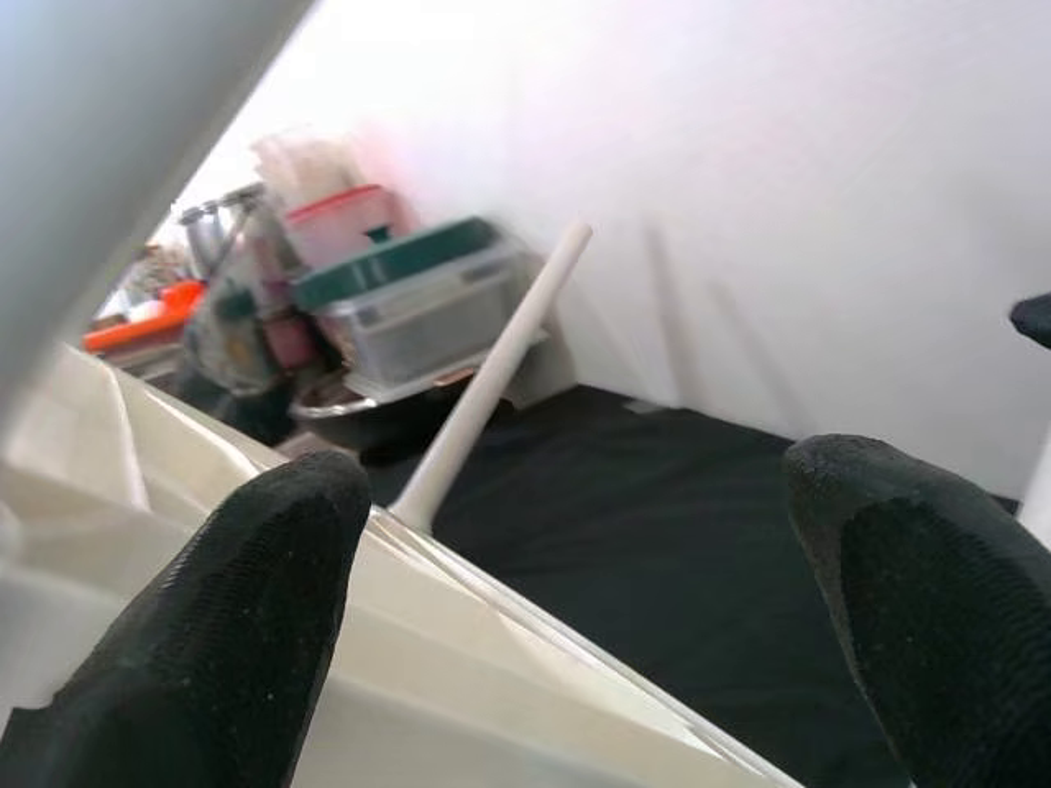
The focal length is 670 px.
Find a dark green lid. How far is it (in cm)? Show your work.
Position in the image: (411, 255)
Edges: (294, 297), (490, 225)
Apparent span = √((490 - 294)² + (297 - 225)²) = 209 px
True span ≈ 32.3 cm
Distance = focal length × true span / apparent span = 670 × 32.3 / 209 = 103.5 cm
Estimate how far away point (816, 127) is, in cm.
54.1
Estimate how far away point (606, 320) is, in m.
0.905
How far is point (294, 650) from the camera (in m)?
0.073
